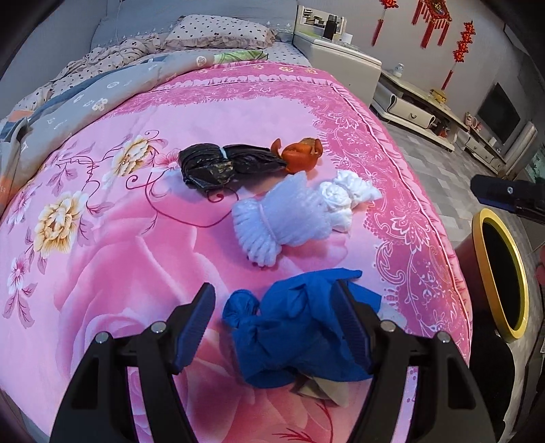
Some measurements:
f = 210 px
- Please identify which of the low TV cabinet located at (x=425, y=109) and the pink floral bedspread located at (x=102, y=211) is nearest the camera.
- The pink floral bedspread
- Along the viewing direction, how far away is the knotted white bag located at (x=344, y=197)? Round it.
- 19cm
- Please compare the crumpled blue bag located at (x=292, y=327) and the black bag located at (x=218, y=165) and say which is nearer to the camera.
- The crumpled blue bag
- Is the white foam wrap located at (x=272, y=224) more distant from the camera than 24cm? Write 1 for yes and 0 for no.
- 0
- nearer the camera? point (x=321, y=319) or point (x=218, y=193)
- Point (x=321, y=319)
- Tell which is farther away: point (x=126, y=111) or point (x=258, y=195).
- Point (x=126, y=111)
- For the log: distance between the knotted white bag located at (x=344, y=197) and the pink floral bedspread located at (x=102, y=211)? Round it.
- 27cm
